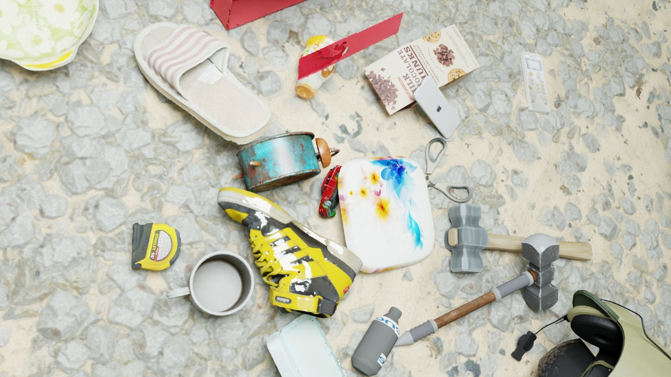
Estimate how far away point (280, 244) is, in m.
0.646
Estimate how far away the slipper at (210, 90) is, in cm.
70.3
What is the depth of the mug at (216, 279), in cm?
65.8
